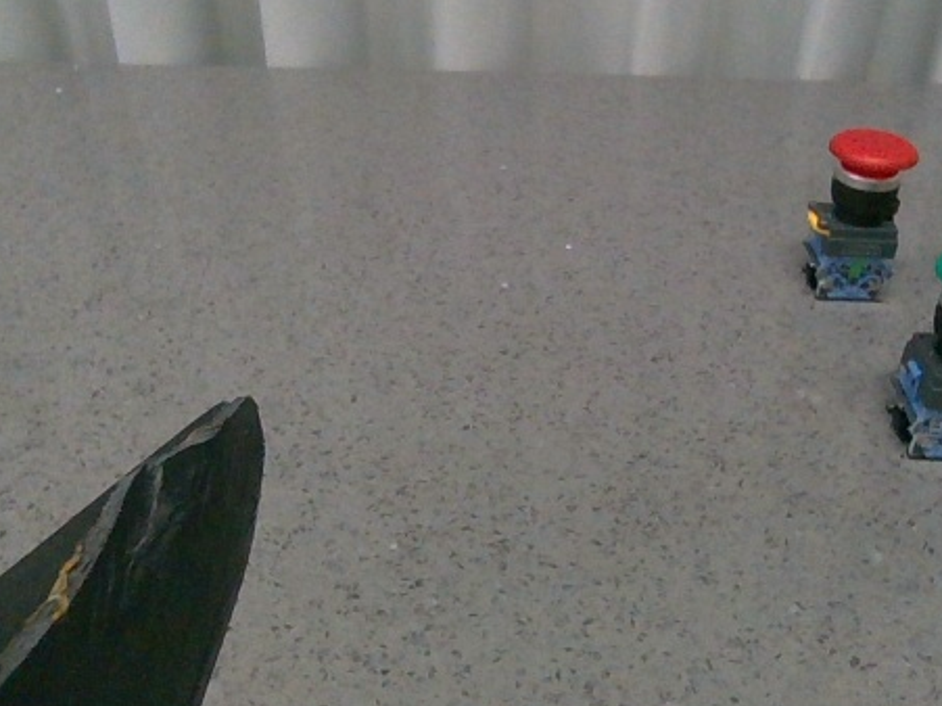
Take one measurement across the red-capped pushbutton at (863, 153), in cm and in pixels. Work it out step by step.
Actual size ≈ 3.6 cm
Endpoints: (832, 153), (917, 153)
Size in the image = 917 − 832 = 85 px
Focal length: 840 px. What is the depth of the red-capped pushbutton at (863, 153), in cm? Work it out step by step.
Depth = focal length × actual size / size in the image = 840 × 3.6 / 85 = 35.6 cm
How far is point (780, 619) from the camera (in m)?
0.25
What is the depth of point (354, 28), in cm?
70.4
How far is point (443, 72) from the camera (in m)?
0.70
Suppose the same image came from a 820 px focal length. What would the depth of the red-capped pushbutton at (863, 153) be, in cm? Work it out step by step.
Depth = focal length × actual size / size in the image = 820 × 3.6 / 85 = 34.7 cm
